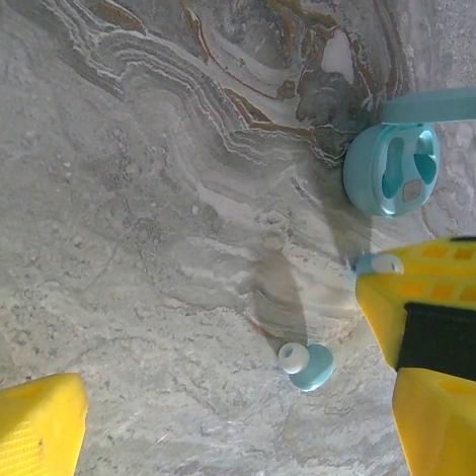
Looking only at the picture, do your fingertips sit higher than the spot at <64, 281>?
No.

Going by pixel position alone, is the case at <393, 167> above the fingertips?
Yes.

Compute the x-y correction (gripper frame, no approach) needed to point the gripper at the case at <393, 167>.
Right: 6.6 cm, then up: 2.8 cm.

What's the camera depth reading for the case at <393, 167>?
Roughly 16.8 cm.

